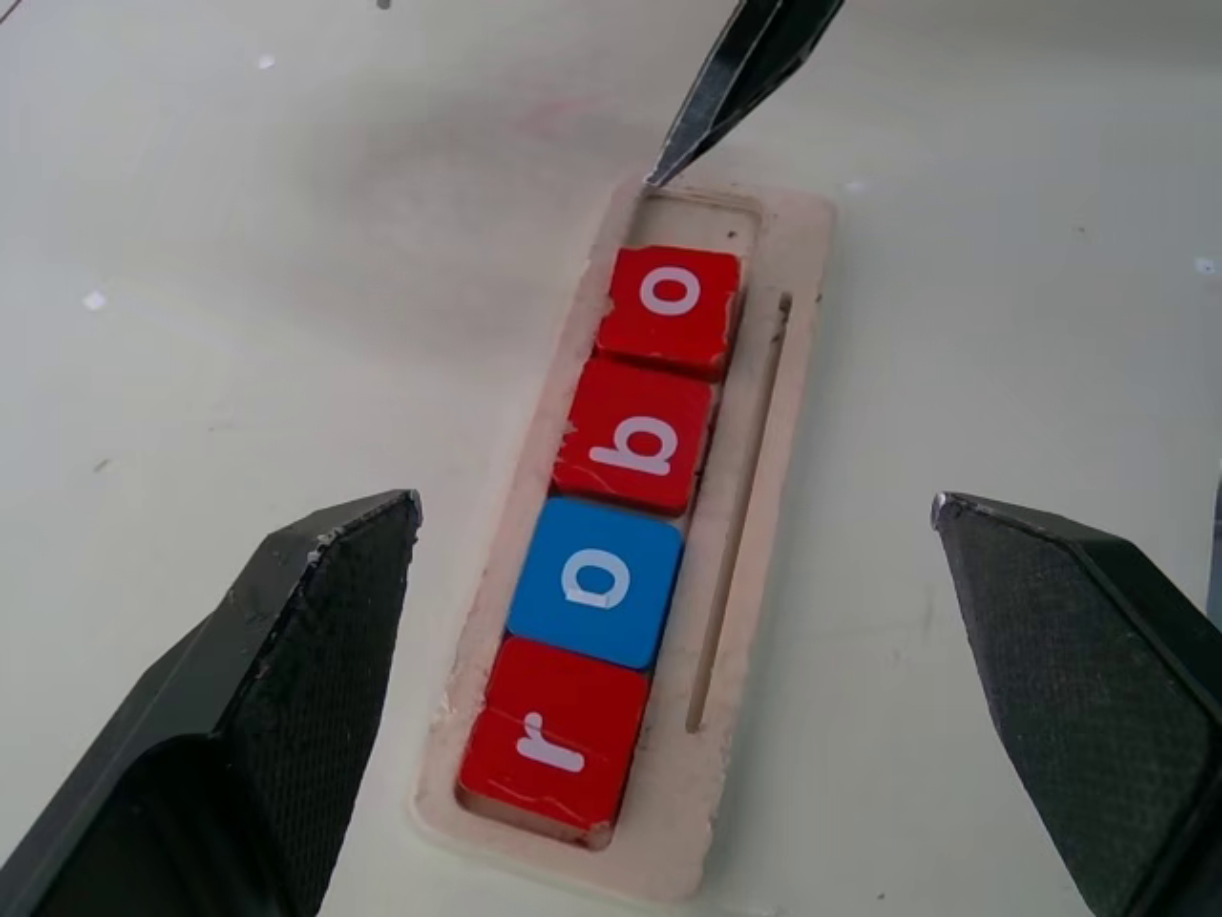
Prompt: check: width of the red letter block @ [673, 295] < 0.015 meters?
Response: No

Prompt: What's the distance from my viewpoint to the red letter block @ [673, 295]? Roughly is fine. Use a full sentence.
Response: The z-distance from the camera to the red letter block @ [673, 295] is 18 centimeters.

